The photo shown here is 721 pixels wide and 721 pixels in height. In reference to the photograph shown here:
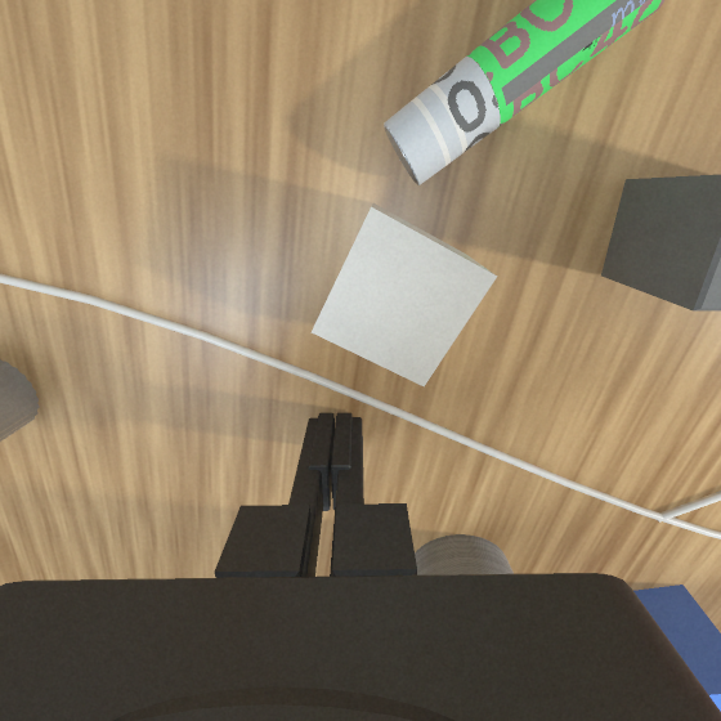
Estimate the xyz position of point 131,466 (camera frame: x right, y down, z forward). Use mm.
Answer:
(-101, 47, 165)

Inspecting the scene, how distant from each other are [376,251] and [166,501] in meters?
0.16

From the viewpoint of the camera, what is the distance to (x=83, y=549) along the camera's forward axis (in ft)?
0.62

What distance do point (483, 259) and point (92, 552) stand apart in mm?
231

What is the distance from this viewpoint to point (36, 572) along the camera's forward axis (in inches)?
7.83

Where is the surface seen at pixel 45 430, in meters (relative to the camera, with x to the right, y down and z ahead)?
(-0.135, 0.030, 0.159)

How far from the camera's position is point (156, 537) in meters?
0.18

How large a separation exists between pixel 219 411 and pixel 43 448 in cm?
8.5

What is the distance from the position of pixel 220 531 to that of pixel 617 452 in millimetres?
179

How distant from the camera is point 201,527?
0.18m

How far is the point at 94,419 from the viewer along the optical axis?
0.15 m

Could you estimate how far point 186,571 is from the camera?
0.19 metres

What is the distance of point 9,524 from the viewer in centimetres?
18.4

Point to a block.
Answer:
[402,296]

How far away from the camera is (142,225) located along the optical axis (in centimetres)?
12.2

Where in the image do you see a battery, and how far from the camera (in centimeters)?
(506, 77), 8.7 centimeters
